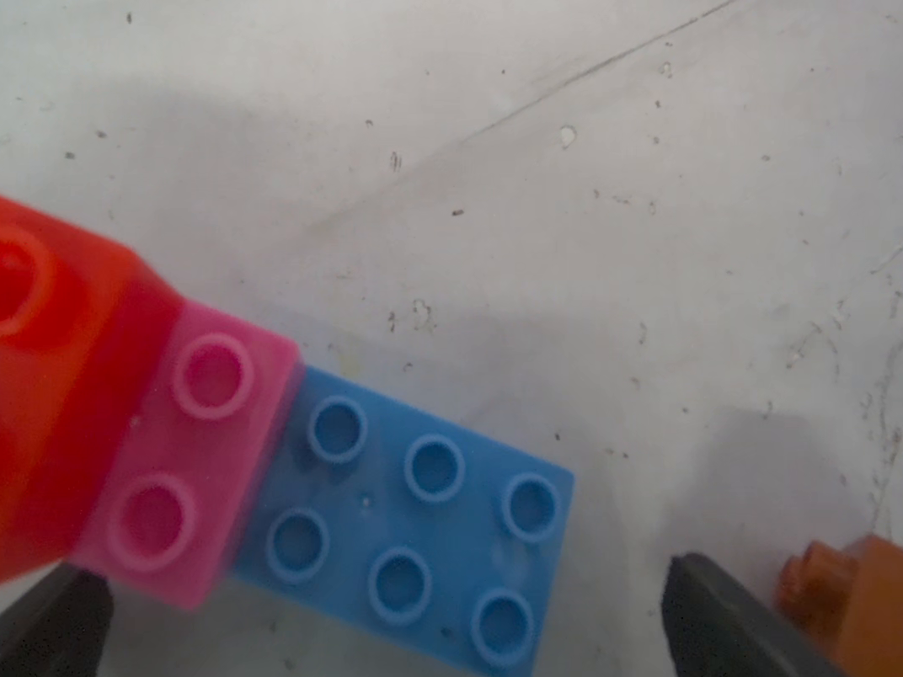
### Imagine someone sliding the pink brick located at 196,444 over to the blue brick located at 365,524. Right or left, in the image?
right

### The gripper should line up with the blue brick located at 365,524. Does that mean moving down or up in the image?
up

